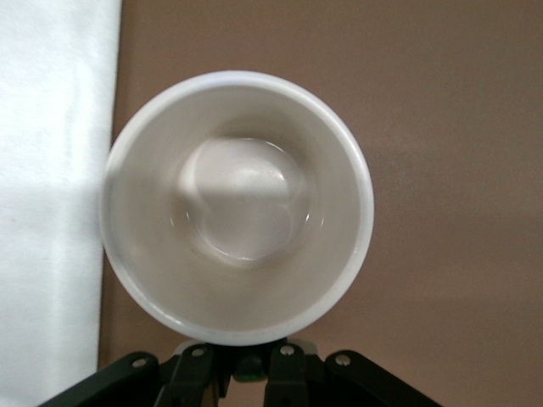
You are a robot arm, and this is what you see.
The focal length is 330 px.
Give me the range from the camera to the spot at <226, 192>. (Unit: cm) 19.2
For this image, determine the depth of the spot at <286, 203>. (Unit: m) 0.193
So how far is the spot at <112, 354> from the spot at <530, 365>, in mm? 282
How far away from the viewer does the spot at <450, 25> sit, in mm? 207
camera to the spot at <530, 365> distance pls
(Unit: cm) 21.8
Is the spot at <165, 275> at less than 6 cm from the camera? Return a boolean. false
